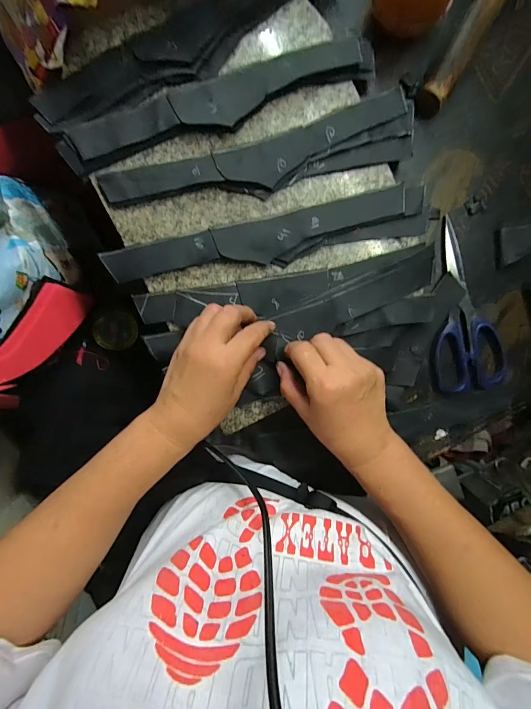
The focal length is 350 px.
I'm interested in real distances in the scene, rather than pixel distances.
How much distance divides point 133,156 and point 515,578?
0.49 m

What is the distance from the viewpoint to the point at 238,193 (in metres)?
0.34

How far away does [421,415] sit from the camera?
0.39 meters

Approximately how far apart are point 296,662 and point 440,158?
0.46 metres

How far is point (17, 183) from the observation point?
52.9cm

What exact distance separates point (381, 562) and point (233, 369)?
18.6 centimetres

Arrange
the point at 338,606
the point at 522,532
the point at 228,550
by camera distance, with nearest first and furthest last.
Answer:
1. the point at 338,606
2. the point at 228,550
3. the point at 522,532

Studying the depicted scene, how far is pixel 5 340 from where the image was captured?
0.45m

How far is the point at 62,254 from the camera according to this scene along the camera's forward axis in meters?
0.52

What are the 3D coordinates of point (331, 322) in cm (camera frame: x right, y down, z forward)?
(6.7, -3.3, 35.3)

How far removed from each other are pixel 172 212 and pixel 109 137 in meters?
0.09

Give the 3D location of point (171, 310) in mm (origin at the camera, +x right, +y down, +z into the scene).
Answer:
(-95, -44, 350)

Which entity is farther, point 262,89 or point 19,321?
point 19,321

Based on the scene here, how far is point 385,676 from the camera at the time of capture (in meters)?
0.18

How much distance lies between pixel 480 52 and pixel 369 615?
1.719 feet

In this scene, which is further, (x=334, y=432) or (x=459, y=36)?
(x=459, y=36)

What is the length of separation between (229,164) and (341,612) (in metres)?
0.37

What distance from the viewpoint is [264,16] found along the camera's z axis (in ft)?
1.09

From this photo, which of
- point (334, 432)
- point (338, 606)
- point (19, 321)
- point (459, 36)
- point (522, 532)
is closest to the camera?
point (338, 606)

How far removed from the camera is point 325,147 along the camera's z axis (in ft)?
1.12

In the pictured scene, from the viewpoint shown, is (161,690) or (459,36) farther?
(459,36)

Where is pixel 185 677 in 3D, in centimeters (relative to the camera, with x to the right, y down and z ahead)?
(-4.2, 16.8, 18.1)

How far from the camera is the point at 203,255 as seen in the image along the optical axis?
1.129 feet
